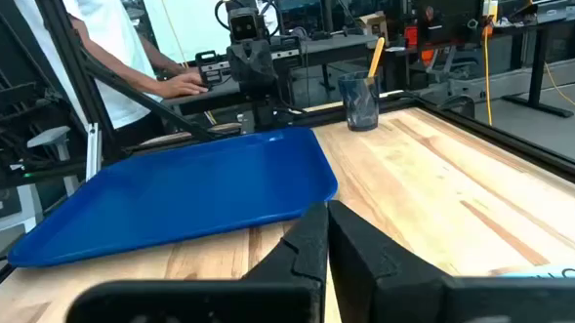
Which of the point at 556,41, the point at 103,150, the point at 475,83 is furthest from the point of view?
the point at 556,41

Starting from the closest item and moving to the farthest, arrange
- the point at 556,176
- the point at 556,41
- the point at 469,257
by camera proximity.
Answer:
the point at 469,257 → the point at 556,176 → the point at 556,41

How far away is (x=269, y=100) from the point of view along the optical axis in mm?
736

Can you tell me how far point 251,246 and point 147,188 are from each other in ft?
0.979

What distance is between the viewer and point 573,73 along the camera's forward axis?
12.193 feet

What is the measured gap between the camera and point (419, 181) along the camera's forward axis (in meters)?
0.452

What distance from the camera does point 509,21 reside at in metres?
2.486

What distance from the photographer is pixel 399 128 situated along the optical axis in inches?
25.91

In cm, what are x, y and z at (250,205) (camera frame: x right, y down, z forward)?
(-5.4, 6.5, 47.2)

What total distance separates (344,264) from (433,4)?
2583mm

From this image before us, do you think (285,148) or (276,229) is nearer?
(276,229)

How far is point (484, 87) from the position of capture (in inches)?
146.90

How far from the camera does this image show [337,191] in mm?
468

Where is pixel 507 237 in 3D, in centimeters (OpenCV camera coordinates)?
(23.0, 8.0, 32.1)

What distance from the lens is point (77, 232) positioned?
1.593ft

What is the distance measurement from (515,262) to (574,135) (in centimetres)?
297.4

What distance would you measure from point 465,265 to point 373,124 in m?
0.419

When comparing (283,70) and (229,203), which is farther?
(283,70)

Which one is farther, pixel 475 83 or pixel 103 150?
pixel 475 83

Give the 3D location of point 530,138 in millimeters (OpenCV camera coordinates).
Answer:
(1990, -192, 2497)

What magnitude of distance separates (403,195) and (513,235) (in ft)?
0.442

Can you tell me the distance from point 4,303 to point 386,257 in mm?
479

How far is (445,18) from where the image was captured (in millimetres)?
2205
